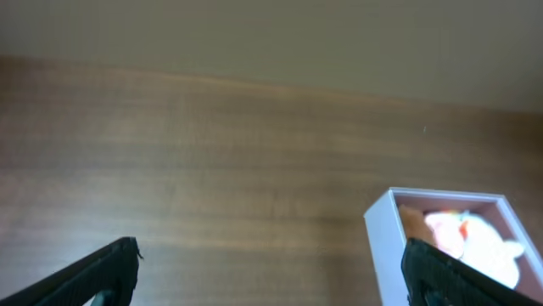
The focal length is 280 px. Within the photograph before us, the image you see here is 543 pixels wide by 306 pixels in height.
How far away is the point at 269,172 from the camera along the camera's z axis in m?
0.497

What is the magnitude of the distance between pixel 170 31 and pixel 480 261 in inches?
25.60

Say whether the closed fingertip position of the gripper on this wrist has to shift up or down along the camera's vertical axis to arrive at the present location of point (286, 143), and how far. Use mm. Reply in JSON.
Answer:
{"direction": "up", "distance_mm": 54}

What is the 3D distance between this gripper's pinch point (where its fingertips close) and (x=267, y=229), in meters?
0.348

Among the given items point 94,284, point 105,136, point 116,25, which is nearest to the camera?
point 94,284

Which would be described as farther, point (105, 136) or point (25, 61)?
point (25, 61)

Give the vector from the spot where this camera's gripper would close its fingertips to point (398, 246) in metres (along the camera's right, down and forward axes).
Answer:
(0.167, 0.089, 0.266)

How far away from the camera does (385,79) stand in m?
0.640

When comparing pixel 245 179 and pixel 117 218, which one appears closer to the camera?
pixel 117 218

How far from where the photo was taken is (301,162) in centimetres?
51.9

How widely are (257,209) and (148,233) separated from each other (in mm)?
168

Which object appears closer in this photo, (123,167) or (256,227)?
(256,227)

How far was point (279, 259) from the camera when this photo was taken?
408mm

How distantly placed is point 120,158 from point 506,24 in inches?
30.41

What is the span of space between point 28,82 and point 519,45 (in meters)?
1.009

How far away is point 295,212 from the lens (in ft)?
1.496

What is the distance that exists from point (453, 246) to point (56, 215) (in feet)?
1.897

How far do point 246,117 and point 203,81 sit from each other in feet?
0.466

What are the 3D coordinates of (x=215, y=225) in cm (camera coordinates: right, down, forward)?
(-8.8, 11.1, 42.5)

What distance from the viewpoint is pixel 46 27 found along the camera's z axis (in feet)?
1.753

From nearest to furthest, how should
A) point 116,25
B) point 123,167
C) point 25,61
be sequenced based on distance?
point 123,167
point 116,25
point 25,61

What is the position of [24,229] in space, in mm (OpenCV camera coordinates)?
(-348, 107, 383)

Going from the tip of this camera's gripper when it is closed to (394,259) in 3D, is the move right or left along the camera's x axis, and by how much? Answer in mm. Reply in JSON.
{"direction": "right", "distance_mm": 165}

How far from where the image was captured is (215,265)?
0.391 m

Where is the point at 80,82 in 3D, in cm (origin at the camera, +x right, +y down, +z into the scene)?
(-39.6, -14.6, 56.2)

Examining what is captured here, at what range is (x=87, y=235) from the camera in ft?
1.280

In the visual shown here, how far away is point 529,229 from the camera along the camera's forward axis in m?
0.501
